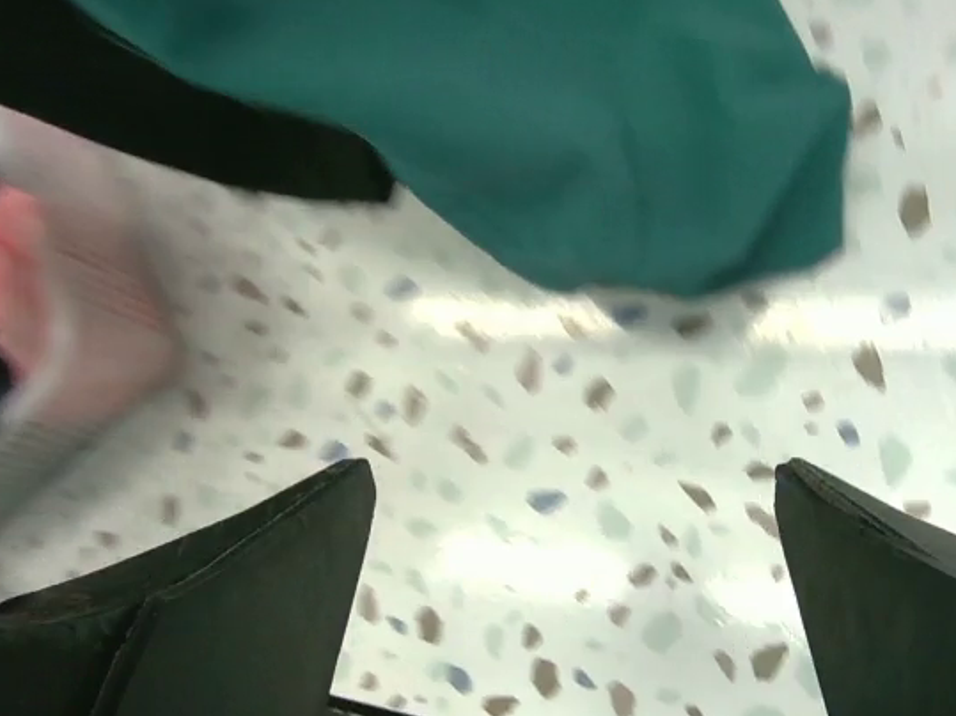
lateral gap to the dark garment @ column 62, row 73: left: 0.259m
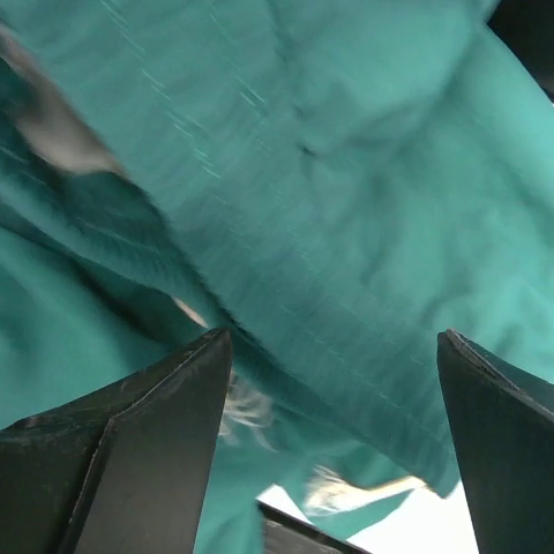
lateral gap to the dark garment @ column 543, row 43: right: 0.099m
